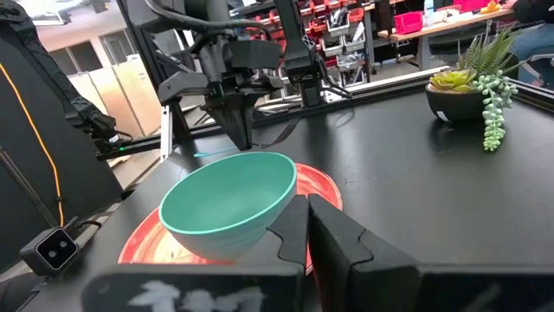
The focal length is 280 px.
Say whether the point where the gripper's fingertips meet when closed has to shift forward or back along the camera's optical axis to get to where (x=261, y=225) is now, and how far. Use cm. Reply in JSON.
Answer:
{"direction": "forward", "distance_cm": 12.5}

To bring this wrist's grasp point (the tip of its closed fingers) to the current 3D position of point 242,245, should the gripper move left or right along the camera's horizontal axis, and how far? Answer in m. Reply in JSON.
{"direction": "left", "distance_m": 0.040}

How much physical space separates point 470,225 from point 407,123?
26.7cm

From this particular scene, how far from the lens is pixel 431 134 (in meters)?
0.440

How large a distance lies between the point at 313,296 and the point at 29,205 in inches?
97.38

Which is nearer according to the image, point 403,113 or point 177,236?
point 177,236

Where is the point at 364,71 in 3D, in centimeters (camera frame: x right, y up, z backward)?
(67.9, 67.2, -219.0)

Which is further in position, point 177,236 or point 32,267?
point 32,267

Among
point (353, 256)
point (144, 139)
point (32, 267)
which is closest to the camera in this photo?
point (353, 256)

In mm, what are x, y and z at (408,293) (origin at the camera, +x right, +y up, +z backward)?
(18, -19, -38)

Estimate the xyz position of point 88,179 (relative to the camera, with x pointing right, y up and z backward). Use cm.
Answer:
(-155.8, -18.5, -228.3)

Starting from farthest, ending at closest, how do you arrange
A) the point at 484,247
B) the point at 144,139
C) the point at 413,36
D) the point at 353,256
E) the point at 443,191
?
1. the point at 413,36
2. the point at 144,139
3. the point at 443,191
4. the point at 484,247
5. the point at 353,256

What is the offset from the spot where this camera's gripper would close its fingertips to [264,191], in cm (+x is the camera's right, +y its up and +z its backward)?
(-2.7, -2.2, -23.2)

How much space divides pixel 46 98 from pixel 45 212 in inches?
32.99

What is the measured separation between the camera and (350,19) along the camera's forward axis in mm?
1972

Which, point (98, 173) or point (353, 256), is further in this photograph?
point (98, 173)

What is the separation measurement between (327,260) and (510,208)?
0.293 metres

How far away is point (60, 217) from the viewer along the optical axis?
6.837 ft

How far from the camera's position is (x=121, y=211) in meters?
0.474

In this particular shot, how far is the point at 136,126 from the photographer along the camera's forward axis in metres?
3.532

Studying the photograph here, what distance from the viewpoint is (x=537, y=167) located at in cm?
31.4

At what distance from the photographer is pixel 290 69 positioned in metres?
0.635

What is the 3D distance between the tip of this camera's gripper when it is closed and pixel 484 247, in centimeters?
22.4

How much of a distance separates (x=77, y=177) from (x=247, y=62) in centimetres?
245.4

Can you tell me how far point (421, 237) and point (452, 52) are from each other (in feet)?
9.286

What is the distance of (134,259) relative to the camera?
304mm

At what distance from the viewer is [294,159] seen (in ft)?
1.590
